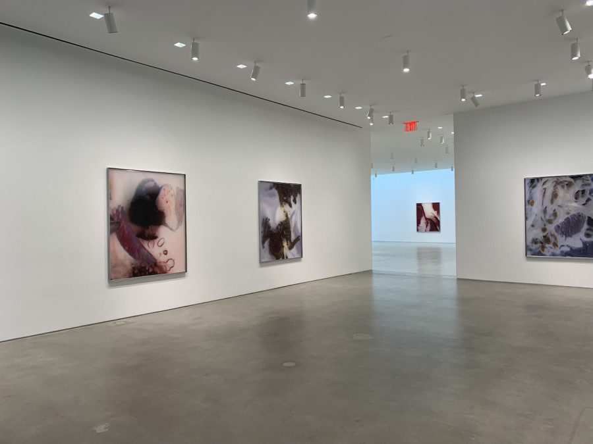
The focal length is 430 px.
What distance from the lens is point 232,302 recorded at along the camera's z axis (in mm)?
8789

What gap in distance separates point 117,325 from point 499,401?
223 inches

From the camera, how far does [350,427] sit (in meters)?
3.42

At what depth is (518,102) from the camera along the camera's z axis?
10.7 metres

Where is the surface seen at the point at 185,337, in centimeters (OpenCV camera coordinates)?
(-162, 168, 623)

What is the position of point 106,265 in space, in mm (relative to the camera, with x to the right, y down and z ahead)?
(-3212, 735, 7227)

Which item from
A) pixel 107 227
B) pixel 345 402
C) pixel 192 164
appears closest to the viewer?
pixel 345 402

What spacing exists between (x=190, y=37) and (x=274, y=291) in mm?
5875

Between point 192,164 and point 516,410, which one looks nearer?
point 516,410

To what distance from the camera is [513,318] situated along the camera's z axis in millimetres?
6984

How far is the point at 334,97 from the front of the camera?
999 centimetres

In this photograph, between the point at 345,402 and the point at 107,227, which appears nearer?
the point at 345,402

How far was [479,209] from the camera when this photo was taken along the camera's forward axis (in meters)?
11.3

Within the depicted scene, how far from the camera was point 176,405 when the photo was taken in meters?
3.91

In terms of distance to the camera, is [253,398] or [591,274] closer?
[253,398]

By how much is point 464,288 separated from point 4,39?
9.99 metres

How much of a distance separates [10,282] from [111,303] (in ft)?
5.16

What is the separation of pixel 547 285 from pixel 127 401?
32.6 feet

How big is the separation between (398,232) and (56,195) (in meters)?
24.0

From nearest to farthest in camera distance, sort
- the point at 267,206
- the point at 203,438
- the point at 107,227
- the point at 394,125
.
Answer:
the point at 203,438
the point at 107,227
the point at 267,206
the point at 394,125

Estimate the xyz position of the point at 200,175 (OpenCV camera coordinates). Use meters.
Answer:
(-1.98, -0.97, 8.84)

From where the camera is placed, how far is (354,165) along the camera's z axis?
13.4 meters

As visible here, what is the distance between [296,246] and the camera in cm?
1105
